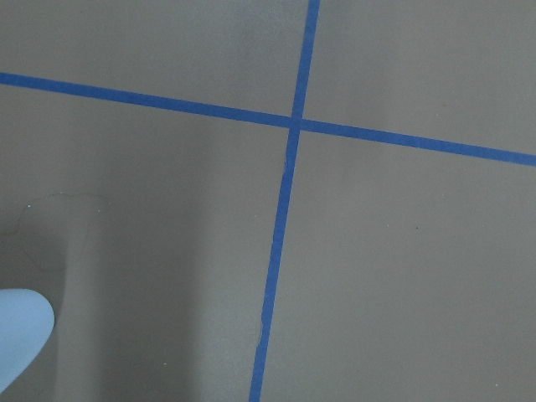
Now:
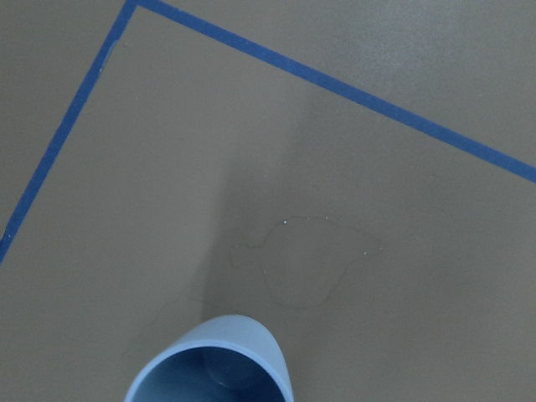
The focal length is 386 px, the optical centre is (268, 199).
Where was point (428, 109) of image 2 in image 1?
[113, 81]
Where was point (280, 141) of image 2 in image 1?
[4, 142]
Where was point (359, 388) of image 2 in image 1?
[129, 311]
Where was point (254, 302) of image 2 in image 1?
[27, 275]
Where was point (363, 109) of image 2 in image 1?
[62, 96]
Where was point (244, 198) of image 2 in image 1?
out of view
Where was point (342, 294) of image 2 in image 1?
[93, 246]
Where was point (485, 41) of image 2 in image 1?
[142, 12]
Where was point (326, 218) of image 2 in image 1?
[61, 192]
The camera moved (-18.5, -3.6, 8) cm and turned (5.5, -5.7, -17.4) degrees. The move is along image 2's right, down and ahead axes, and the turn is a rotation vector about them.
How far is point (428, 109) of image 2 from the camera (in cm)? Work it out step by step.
Same point in image 1: (113, 81)
Lens distortion: small
Without the rotation = (113, 81) rotated by (-5.5, 5.7, 17.4) degrees = (193, 90)
Parallax in x = 193 - 428 = -235 px
Pixels from centre = 193 - 268 = -75 px
Depth = (focal length * move right - pixels from centre * move ahead) / parallax = (386 * (-18.5) - (-75) * 8) / (-235) = (-7141 - (-600)) / (-235) = -6541 / (-235) = 27.8 cm
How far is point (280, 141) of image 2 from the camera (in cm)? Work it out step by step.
Same point in image 1: (4, 142)
Lens distortion: small
Without the rotation = (4, 142) rotated by (-5.5, 5.7, 17.4) degrees = (81, 116)
Parallax in x = 81 - 280 = -199 px
Pixels from centre = 81 - 268 = -187 px
Depth = (focal length * move right - pixels from centre * move ahead) / parallax = (386 * (-18.5) - (-187) * 8) / (-199) = (-7141 - (-1496)) / (-199) = -5645 / (-199) = 28.4 cm
